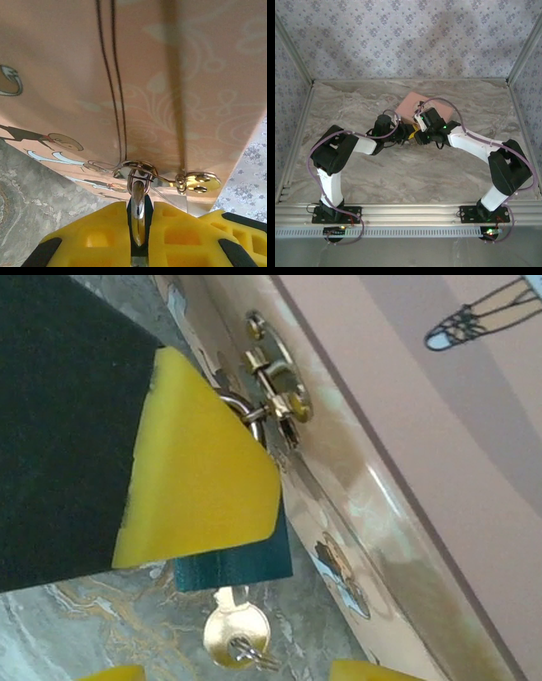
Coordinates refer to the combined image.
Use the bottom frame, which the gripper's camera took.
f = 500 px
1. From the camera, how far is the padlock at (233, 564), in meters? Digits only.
0.098
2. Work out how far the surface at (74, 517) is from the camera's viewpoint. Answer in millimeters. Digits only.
68
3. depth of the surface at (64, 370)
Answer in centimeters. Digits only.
7.0
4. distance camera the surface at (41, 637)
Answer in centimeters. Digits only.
17.3
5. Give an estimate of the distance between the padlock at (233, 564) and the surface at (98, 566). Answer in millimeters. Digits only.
35
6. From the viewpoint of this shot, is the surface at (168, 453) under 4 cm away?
no
